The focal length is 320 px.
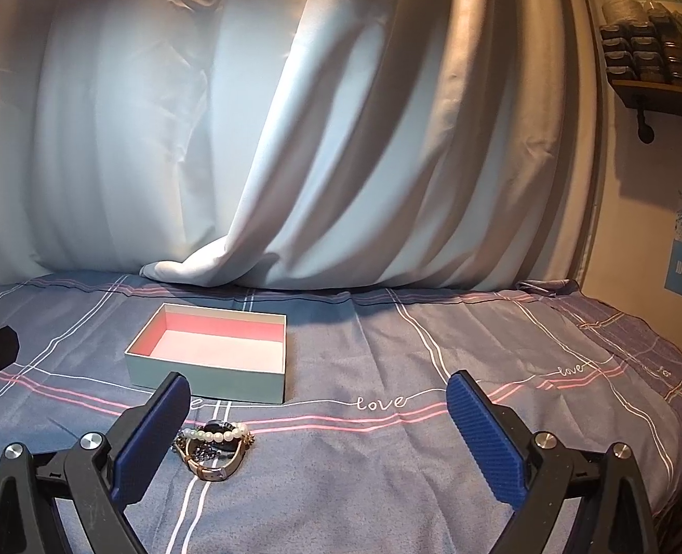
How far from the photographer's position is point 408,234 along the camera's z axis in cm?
63.3

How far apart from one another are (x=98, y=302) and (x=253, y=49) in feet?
1.828

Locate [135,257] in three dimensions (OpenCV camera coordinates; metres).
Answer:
(-0.465, -0.047, 0.619)

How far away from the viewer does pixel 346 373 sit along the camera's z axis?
438 millimetres

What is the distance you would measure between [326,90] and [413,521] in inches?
20.86

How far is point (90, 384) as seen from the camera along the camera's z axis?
300 mm

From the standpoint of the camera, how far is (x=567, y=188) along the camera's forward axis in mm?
749

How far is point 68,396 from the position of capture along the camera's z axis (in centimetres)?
26.6

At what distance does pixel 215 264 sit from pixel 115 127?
0.329 m

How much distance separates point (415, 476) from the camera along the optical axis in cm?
26.5

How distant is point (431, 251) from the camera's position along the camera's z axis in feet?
2.200

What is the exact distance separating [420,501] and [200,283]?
53.6 centimetres

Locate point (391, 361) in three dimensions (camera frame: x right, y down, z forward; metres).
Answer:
(0.077, 0.127, 0.470)

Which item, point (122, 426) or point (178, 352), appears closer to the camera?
point (122, 426)

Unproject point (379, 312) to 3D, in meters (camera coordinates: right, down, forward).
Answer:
(0.077, 0.069, 0.628)

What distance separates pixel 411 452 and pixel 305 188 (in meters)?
0.412

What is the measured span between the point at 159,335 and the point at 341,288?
1.275 ft

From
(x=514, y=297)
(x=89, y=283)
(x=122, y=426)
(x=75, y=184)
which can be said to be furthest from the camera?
(x=514, y=297)

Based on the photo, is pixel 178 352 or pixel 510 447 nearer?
pixel 510 447

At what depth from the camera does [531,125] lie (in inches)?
23.80

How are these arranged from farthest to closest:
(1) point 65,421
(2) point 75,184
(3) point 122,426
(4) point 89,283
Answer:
(4) point 89,283 → (2) point 75,184 → (1) point 65,421 → (3) point 122,426

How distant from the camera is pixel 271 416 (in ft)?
1.109
